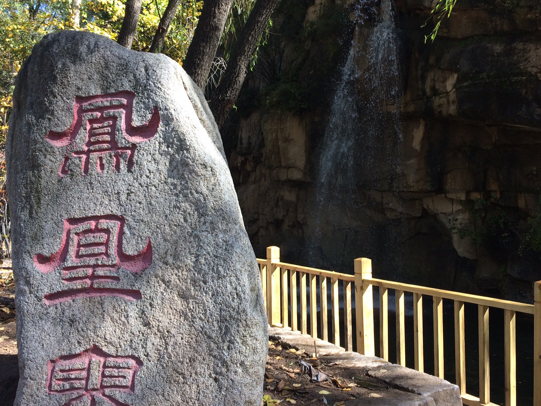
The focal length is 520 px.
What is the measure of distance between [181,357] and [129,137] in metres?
0.90

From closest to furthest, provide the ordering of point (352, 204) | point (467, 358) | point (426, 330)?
point (467, 358), point (426, 330), point (352, 204)

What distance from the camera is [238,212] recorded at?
7.21 ft

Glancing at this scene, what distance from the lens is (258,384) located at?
2.06 m

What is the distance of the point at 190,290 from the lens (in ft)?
6.73

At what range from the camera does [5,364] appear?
332 cm

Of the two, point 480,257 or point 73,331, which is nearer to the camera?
point 73,331

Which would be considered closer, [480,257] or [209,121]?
[209,121]

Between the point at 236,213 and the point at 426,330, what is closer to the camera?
the point at 236,213

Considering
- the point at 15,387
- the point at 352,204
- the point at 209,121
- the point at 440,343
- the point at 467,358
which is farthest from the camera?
the point at 352,204

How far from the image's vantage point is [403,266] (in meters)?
10.6

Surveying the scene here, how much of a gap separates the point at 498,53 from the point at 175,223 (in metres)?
7.57

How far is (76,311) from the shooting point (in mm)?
2089

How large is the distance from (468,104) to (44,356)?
7833 mm

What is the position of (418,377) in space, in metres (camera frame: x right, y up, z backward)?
(0.90, -1.07, -3.18)

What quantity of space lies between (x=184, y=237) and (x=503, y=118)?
736 centimetres

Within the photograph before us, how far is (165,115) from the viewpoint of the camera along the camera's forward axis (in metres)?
2.16

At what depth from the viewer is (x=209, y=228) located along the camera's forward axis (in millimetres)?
2094

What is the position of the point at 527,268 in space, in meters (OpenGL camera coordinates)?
(4.31, -1.10, -8.59)

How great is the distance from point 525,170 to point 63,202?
8.38 metres

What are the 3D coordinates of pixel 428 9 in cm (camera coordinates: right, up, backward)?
(279, 342, -905)

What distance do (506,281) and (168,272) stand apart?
830cm

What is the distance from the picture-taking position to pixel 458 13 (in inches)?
336
